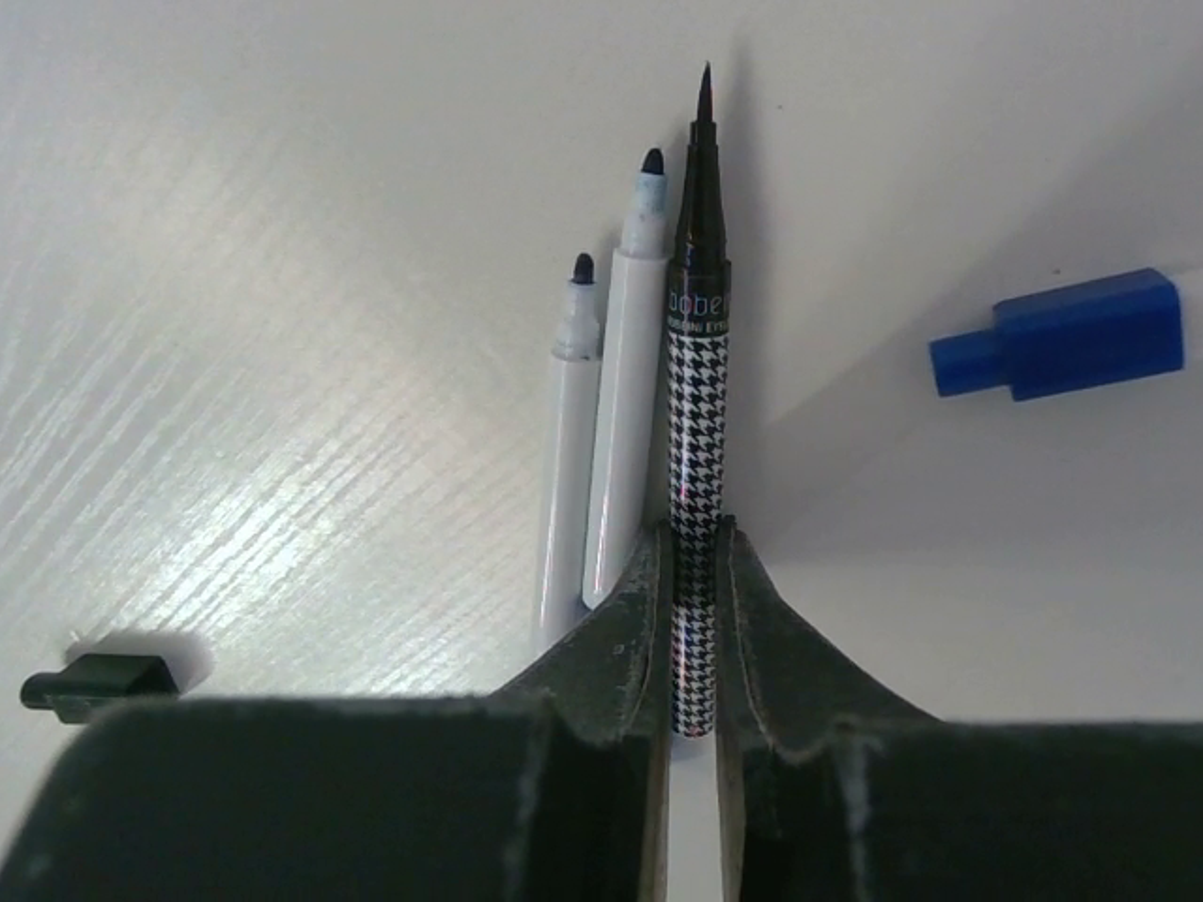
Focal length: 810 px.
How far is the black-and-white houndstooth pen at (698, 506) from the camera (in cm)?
11.4
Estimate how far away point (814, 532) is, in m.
0.146
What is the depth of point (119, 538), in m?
0.176
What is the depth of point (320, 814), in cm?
3.2
